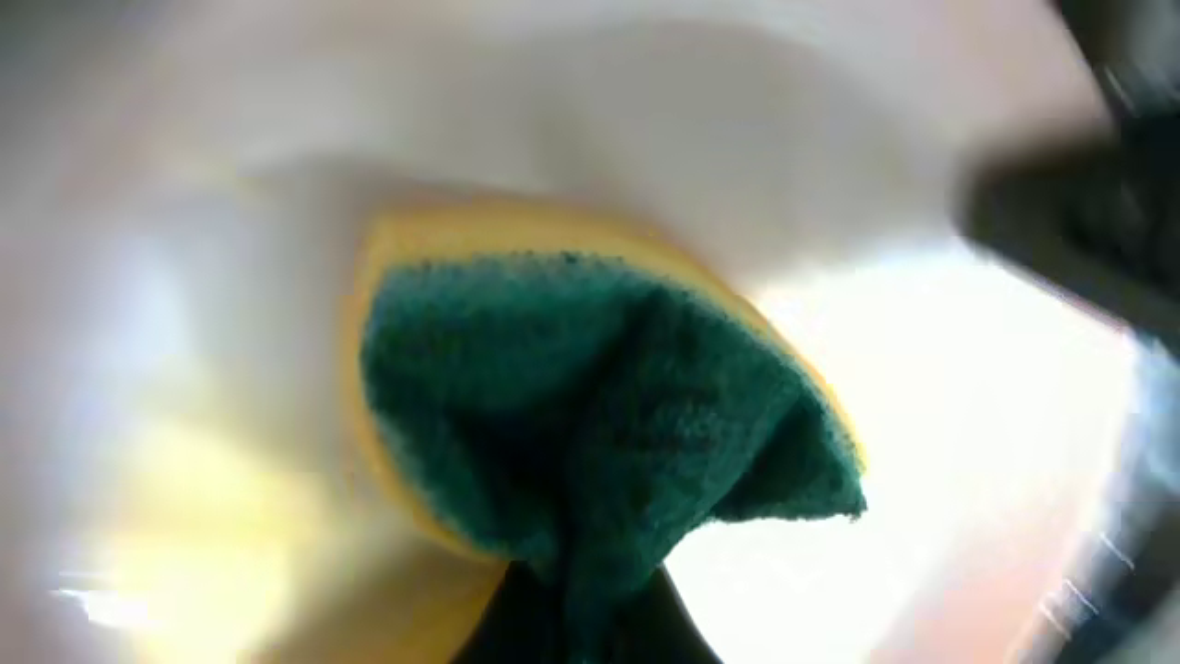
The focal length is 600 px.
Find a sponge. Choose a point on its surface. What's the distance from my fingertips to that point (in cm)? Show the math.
Where the fingertips would meet: pixel (585, 545), depth ≈ 9.5 cm
Sponge: pixel (592, 412), depth ≈ 9.6 cm
Ahead = object depth − fingertip depth = 9.6 − 9.5 = 0.1 cm
Right of the fingertips ≈ 0.1 cm
Down from the fingertips ≈ -2.1 cm
Total distance = √(ahead² + right² + down²) = √(0.1² + 0.1² + (-2.1)²) = 2.1 cm
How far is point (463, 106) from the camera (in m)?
0.080
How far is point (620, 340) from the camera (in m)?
0.095
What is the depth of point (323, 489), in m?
0.091
